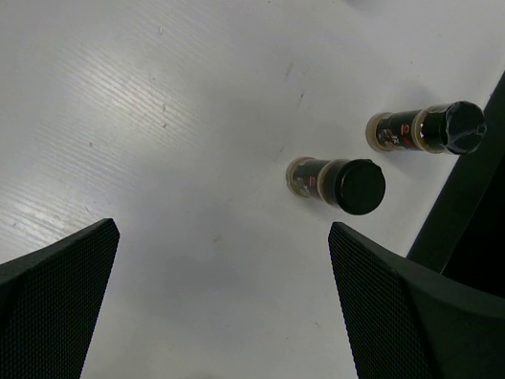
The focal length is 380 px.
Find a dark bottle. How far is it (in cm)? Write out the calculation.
Pixel: (350, 185)
Opposite edges: (334, 206), (336, 160)
Size in the image = sqrt((336 - 334)^2 + (206 - 160)^2) = 46 px
Physical size ≈ 3.4 cm
Depth = focal length * physical size / size in the image = 380 * 3.4 / 46 = 28.1 cm
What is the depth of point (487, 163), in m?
0.363
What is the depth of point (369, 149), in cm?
37.6
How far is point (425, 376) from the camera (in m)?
0.073
